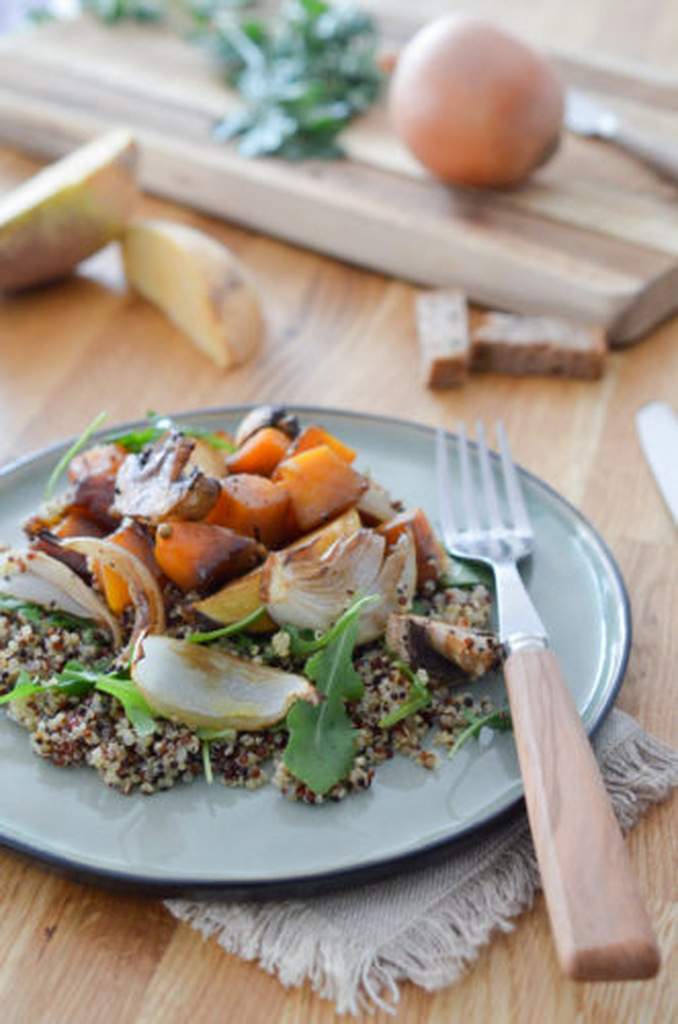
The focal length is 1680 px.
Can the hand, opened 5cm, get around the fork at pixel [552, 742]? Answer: Yes.
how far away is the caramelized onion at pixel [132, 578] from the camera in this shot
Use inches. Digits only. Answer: 23.4
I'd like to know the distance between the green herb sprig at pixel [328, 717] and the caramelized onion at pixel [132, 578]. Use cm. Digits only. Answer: 9.1
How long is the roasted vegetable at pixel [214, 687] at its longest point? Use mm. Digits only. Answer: 63
